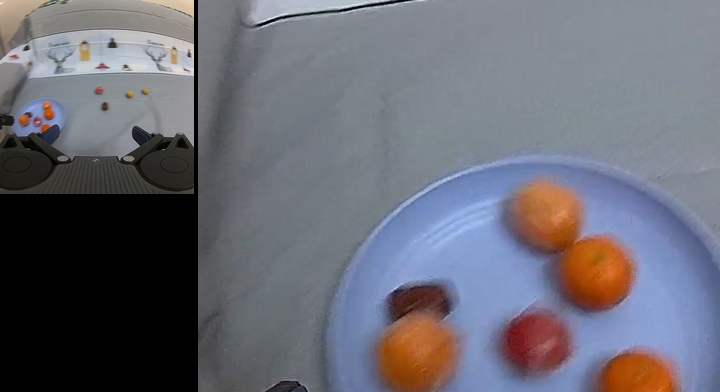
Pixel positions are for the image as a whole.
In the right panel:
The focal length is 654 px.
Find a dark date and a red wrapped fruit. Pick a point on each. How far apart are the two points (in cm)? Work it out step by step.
Dark date: pixel (420, 300), depth: about 31.1 cm
Red wrapped fruit: pixel (536, 340), depth: about 29.4 cm
Difference in the image plane: about 5.8 cm
Depth difference = 31.1 - 29.4 = 1.7 cm
Straight-line distance = sqrt(difference in the image plane^2 + depth difference^2) = sqrt(5.8^2 + 1.7^2) = 6.0 cm
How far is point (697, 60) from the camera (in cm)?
42.8
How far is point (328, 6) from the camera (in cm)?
48.0
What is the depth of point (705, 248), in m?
0.318
